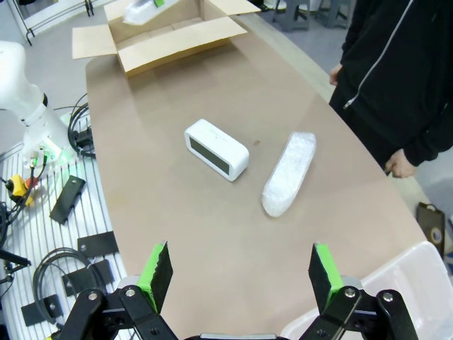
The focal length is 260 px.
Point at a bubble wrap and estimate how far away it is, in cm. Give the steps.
Position in the image: (282, 187)
Endpoints: (275, 166), (302, 180)
Apparent size = sqrt((302 - 275)^2 + (180 - 166)^2) = 30 px
Physical size ≈ 5.4 cm
Distance = focal length * physical size / apparent size = 260 * 5.4 / 30 = 46.8 cm
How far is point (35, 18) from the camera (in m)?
2.67
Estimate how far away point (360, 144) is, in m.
0.57
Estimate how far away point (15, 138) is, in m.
1.80
